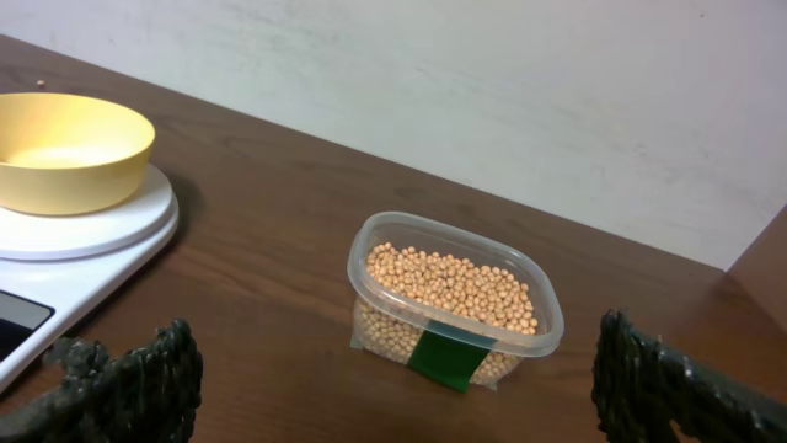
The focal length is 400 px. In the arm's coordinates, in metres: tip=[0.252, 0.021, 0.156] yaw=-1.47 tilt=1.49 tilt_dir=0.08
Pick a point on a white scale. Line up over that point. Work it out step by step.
White scale: pixel (69, 256)
Spot straight below the gripper: below the picture
Gap right in the picture ≈ -0.187 m
Gap up in the picture ≈ 0.150 m
Picture right, in the arm's axes = (cos(yaw), sin(yaw)) = (cos(-1.47), sin(-1.47)) = (0.101, -0.995)
Picture up, in the arm's axes = (-sin(yaw), cos(yaw)) = (0.995, 0.101)
Move = gap right * picture right + gap up * picture up = -0.187 * (0.101, -0.995) + 0.150 * (0.995, 0.101) = (0.130, 0.201) m
New position = tip + move = (0.252, 0.021) + (0.130, 0.201) = (0.382, 0.222) m
Distance to move = sqrt(0.130^2 + 0.201^2) = 0.239 m
Lined up already (within 0.02 m)? 0.239 >= 0.02, so no
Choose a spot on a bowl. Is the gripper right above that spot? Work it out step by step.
Bowl: pixel (75, 139)
Spot straight below the gripper: below the picture
Gap right in the picture ≈ -0.244 m
Gap up in the picture ≈ 0.248 m
Picture right, in the arm's axes = (cos(yaw), sin(yaw)) = (cos(-1.47), sin(-1.47)) = (0.101, -0.995)
Picture up, in the arm's axes = (-sin(yaw), cos(yaw)) = (0.995, 0.101)
Move = gap right * picture right + gap up * picture up = -0.244 * (0.101, -0.995) + 0.248 * (0.995, 0.101) = (0.222, 0.268) m
New position = tip + move = (0.252, 0.021) + (0.222, 0.268) = (0.474, 0.289) m
Distance to move = sqrt(0.222^2 + 0.268^2) = 0.348 m
Lined up (within 0.02 m)? 0.348 >= 0.02, so no
